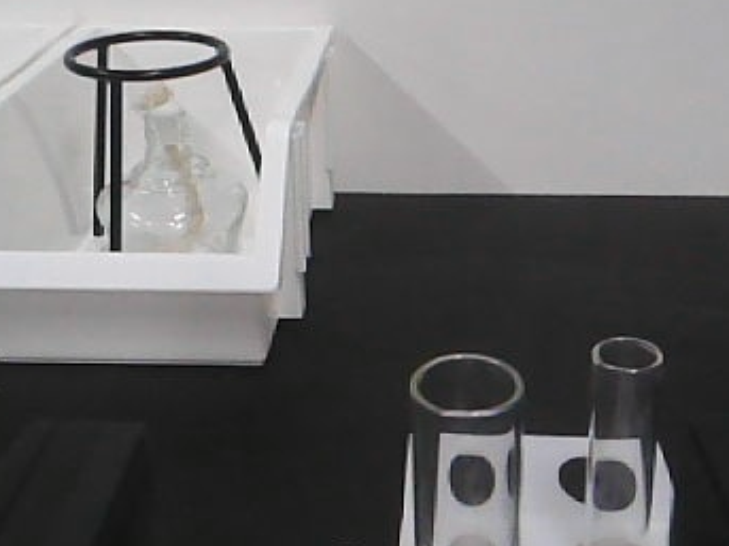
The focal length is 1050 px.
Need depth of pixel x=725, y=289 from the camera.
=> 564mm
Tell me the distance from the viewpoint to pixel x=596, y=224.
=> 641mm
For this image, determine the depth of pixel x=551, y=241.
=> 621mm
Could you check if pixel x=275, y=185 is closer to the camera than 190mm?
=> No
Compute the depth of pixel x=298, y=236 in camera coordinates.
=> 522mm
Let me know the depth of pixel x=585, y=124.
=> 661mm
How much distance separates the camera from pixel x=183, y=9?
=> 646mm
